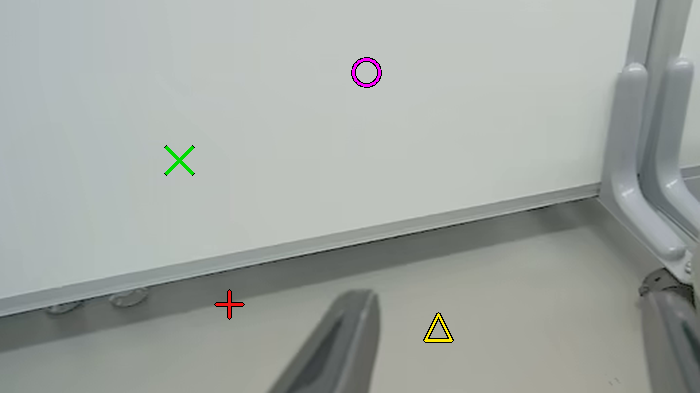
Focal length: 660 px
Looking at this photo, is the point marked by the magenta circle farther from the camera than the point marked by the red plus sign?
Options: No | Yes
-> No
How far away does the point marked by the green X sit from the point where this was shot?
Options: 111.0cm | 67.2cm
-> 67.2cm
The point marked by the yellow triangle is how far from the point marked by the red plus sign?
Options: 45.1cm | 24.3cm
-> 24.3cm
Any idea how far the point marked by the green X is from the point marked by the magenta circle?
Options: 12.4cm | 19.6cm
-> 19.6cm
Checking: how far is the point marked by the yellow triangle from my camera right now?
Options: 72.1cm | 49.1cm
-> 72.1cm
